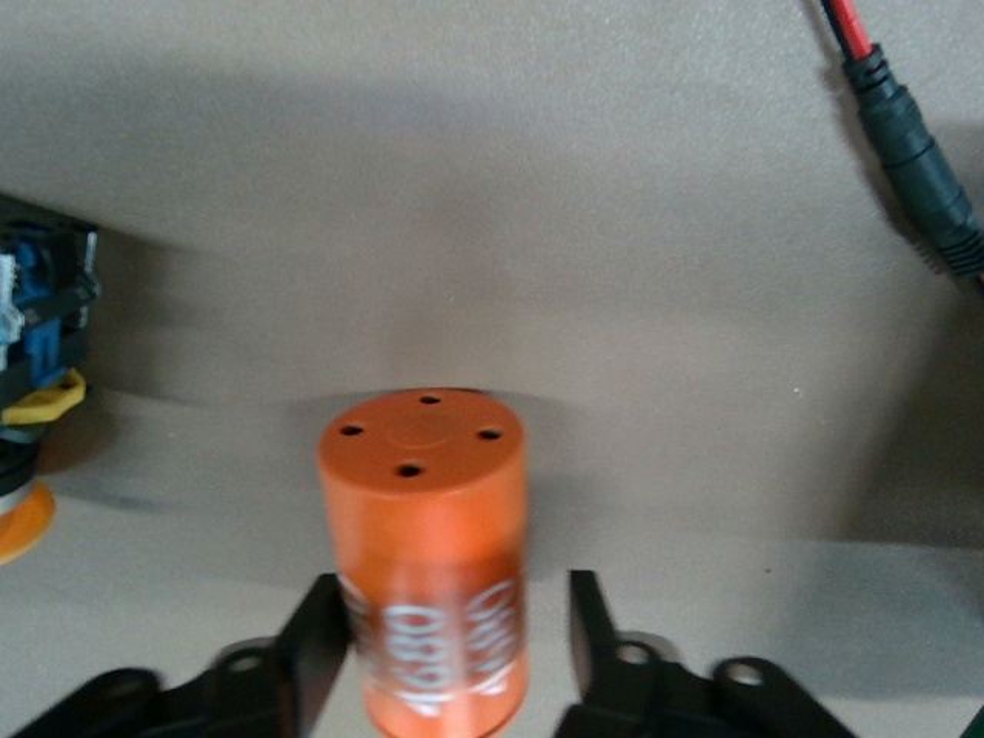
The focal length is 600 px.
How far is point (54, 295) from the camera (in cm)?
11.8
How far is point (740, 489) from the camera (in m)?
0.170
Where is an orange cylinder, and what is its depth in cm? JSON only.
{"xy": [422, 468], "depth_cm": 11.9}
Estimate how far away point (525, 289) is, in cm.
14.0
